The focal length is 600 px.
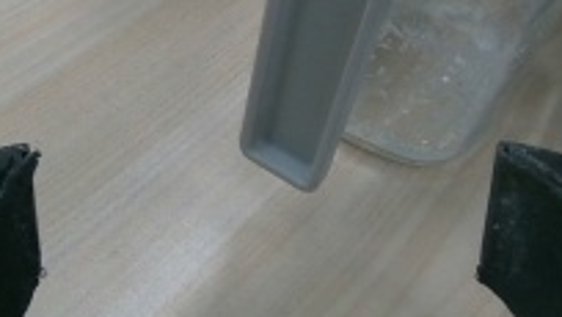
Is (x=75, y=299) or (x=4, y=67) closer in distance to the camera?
(x=75, y=299)

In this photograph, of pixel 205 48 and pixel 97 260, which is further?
pixel 205 48

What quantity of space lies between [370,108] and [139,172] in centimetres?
6.7

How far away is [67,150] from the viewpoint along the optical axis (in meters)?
0.17

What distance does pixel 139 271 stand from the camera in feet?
0.48

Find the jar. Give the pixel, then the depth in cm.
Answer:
(458, 9), 13.7 cm

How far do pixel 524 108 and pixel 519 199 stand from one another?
12.1 cm

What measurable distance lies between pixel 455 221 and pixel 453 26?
57 millimetres

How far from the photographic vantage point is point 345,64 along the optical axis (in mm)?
119

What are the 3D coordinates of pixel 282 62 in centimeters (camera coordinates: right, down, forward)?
(0.0, -2.1, 12.7)

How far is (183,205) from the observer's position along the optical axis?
0.16 m

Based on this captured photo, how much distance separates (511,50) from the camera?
149 millimetres

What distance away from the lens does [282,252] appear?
0.16m

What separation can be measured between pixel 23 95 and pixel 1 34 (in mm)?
30

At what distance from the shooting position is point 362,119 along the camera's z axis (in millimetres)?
171

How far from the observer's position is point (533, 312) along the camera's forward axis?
0.296ft

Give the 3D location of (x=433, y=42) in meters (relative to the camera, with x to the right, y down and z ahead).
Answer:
(0.036, -0.028, 0.146)

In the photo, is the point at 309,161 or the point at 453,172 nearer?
the point at 309,161
